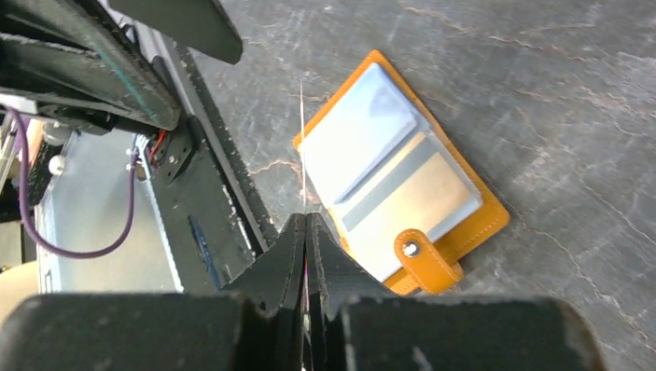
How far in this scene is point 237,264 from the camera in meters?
0.378

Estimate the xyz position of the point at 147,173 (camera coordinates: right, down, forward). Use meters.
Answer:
(-0.239, -0.016, 0.521)

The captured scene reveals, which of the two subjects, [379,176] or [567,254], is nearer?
[567,254]

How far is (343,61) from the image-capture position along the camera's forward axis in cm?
32.5

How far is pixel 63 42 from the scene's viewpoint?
0.136m

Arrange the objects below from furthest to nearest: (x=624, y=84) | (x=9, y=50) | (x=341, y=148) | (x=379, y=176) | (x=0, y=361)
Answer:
(x=341, y=148), (x=379, y=176), (x=624, y=84), (x=9, y=50), (x=0, y=361)

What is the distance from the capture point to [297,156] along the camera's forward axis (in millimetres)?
345

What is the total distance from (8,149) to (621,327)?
1.434 meters

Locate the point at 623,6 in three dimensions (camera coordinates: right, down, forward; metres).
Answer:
(0.148, -0.090, 0.204)

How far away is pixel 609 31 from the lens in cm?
20.7

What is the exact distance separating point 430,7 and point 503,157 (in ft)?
0.390

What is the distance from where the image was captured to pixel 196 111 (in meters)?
0.470

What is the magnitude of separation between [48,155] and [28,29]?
2.662 ft

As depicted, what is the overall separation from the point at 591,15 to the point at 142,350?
10.18 inches

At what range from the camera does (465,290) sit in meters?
0.238

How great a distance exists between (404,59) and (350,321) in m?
0.277

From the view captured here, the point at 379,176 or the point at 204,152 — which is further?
the point at 204,152

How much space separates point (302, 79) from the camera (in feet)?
1.161

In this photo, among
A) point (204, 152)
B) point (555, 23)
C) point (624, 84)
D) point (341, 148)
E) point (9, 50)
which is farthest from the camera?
point (204, 152)

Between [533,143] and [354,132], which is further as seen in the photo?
[354,132]

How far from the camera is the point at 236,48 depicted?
0.197 meters

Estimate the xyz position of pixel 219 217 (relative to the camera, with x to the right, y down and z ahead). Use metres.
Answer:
(-0.110, 0.032, 0.405)

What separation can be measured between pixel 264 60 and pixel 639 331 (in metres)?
0.347
